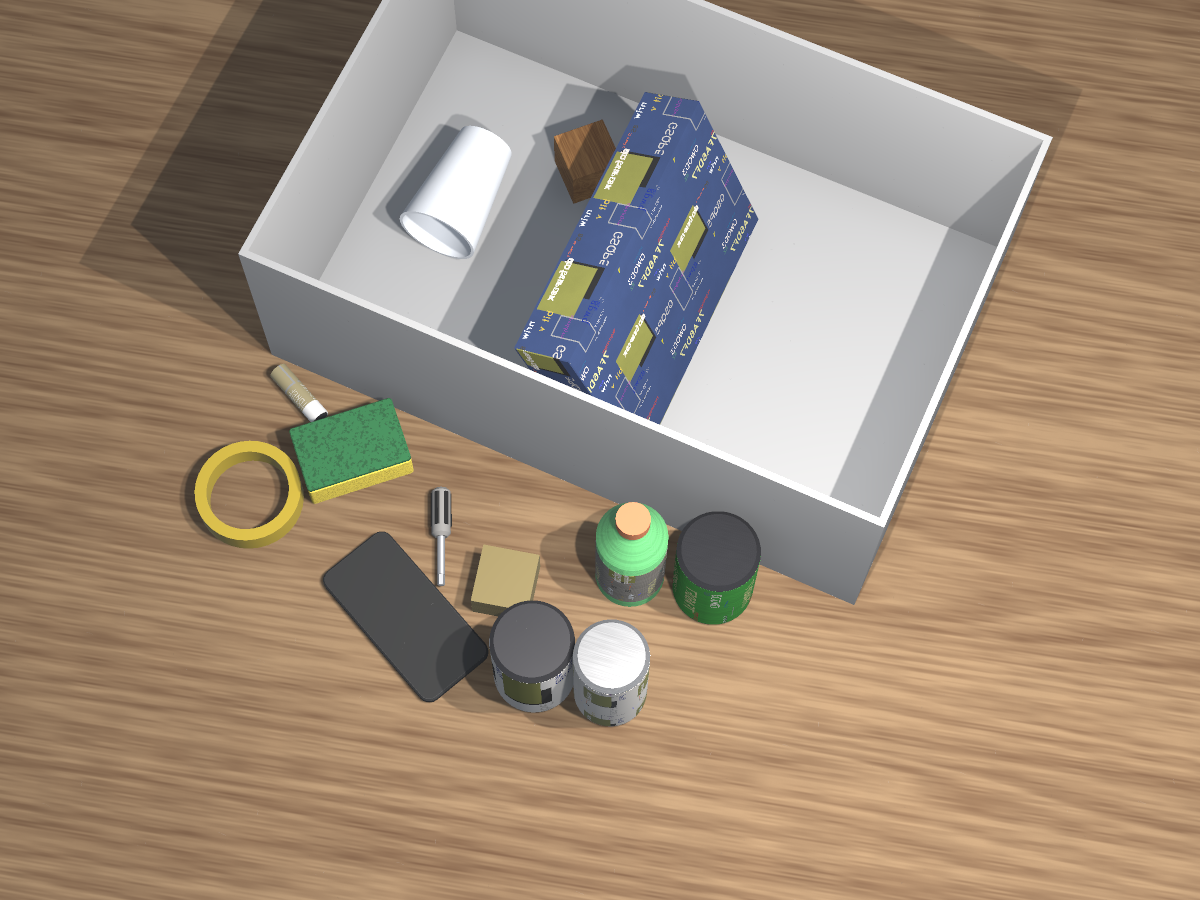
<question>is the can at [532, 655] over 5 centimeters wide</question>
<answer>yes</answer>
<question>Estimate the physical length of the phone from the picture. I need it in cm.</question>
<answer>close to 16 centimeters</answer>
<question>How much jaw opening does the roll of tape require? I need it in cm.</question>
<answer>10 centimeters</answer>
<question>Not the length, the width: how wide is the phone? I need it in cm.</question>
<answer>About 8 centimeters.</answer>
